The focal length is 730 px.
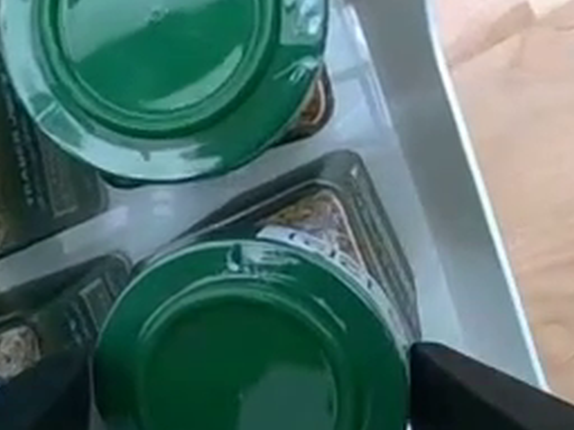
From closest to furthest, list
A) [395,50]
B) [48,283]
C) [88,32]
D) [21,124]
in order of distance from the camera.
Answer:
1. [88,32]
2. [21,124]
3. [48,283]
4. [395,50]

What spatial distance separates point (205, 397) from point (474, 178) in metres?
0.091

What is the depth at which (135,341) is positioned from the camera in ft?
0.314

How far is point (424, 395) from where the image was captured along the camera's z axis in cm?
10.2

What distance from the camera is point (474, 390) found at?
9.0cm

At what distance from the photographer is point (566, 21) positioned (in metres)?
0.205

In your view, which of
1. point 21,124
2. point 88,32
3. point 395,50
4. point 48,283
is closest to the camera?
point 88,32

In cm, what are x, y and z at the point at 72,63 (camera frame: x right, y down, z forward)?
(-2.8, -2.0, 9.3)

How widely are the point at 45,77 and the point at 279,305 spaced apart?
0.141ft

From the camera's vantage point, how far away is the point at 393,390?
9.5 cm

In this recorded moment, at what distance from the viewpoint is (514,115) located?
20.8cm

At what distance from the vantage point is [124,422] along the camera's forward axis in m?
0.097

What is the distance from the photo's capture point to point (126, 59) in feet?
0.307

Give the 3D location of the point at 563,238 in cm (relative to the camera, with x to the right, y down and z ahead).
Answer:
(7.4, 0.7, 21.1)

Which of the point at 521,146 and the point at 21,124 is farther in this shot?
the point at 521,146

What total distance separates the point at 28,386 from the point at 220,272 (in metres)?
0.028

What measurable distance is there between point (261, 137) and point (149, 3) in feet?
0.074

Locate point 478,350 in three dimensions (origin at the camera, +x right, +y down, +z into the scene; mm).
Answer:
(52, 38, 210)

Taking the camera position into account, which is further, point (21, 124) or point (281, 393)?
point (21, 124)

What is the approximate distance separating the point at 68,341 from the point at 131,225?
0.069 meters

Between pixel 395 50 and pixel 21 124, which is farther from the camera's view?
pixel 395 50

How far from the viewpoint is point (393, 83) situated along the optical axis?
203 mm
